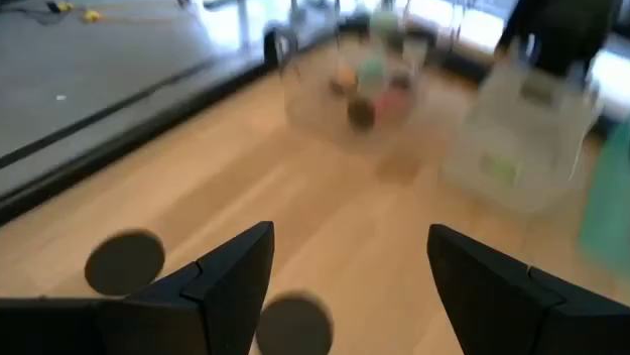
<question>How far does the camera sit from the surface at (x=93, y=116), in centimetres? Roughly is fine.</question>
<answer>roughly 165 cm</answer>
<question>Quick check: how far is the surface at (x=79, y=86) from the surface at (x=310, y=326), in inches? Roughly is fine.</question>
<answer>roughly 84 in</answer>
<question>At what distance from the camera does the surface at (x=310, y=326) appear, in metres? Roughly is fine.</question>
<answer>roughly 0.19 m</answer>
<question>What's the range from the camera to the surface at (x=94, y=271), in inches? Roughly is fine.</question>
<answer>roughly 8 in</answer>
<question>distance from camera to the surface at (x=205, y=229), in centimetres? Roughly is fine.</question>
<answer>roughly 35 cm</answer>
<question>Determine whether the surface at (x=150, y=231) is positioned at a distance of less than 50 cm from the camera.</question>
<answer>yep</answer>
